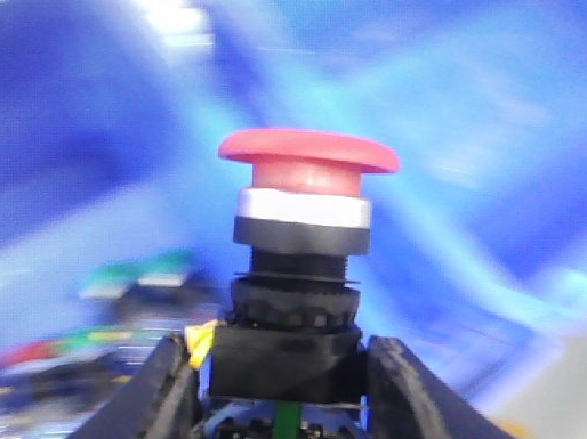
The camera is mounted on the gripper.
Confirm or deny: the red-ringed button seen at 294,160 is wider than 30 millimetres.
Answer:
no
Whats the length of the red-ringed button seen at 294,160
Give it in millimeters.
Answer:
38
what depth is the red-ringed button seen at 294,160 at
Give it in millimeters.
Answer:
115
